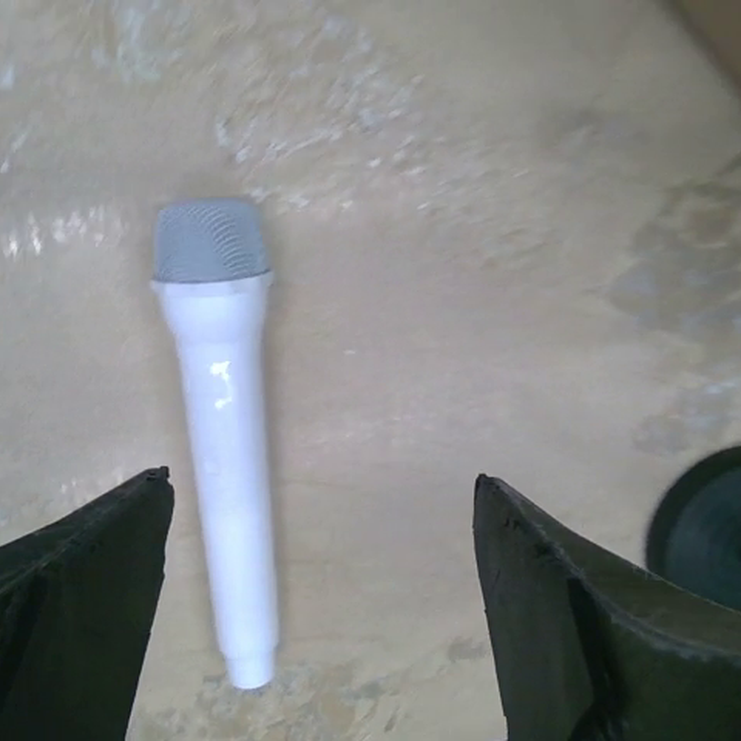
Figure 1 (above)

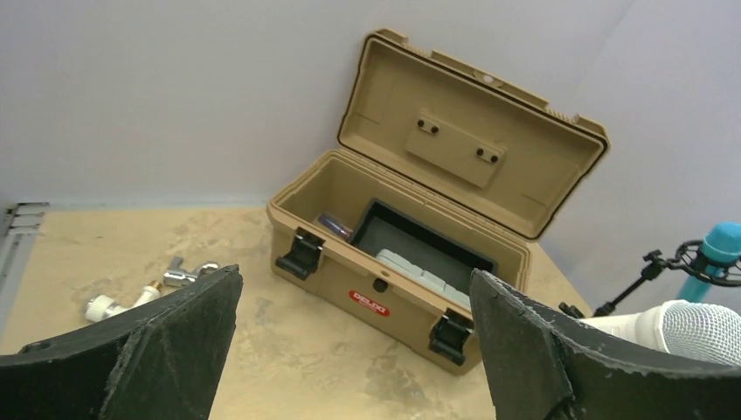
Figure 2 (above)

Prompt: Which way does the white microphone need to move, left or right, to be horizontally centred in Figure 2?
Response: left

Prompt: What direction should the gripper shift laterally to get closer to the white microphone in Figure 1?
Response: left

